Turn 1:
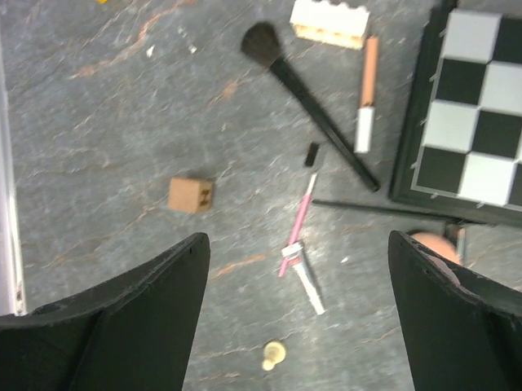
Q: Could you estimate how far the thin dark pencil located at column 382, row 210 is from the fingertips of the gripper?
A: approximately 0.191 m
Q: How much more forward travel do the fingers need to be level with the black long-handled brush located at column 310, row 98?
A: approximately 0.194 m
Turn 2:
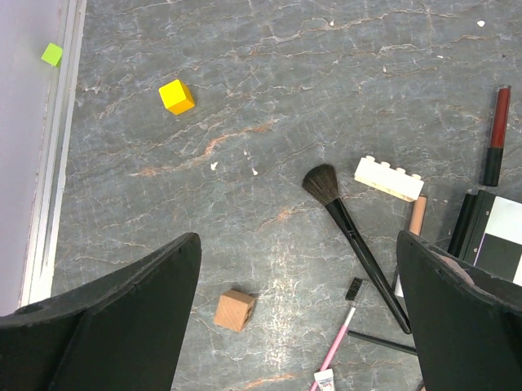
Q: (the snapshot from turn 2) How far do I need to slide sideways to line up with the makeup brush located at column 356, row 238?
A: right: 0.058 m
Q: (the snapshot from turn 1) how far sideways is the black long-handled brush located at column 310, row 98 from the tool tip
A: right: 0.011 m
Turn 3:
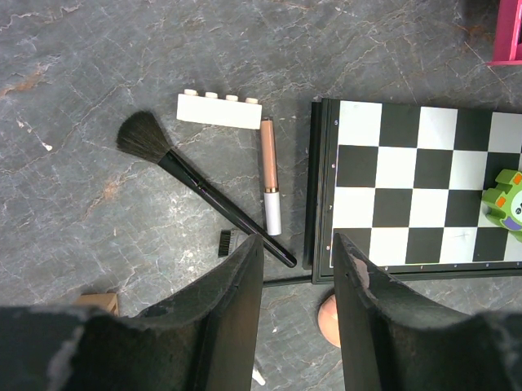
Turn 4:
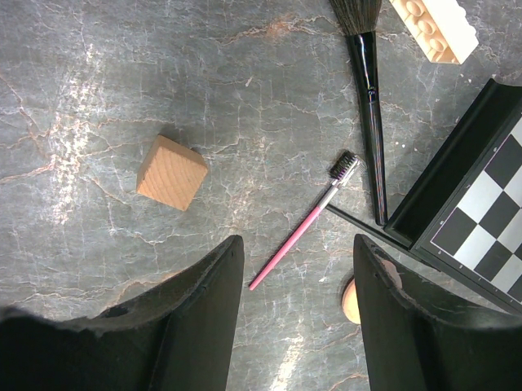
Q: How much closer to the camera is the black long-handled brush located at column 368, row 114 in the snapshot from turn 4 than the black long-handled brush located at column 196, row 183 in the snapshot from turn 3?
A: 0.049 m
